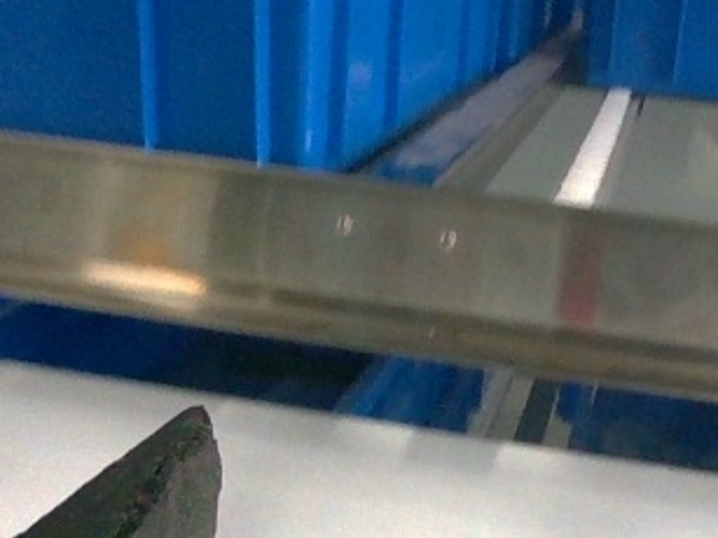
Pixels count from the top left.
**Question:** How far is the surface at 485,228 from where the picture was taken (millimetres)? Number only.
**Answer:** 487

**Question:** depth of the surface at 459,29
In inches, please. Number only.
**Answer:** 30.6

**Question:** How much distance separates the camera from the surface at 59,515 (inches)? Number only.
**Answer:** 3.4

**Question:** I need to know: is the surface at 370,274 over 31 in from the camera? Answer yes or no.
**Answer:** no

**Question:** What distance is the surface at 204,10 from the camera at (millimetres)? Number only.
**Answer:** 504

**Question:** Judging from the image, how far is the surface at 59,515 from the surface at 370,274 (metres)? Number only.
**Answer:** 0.435

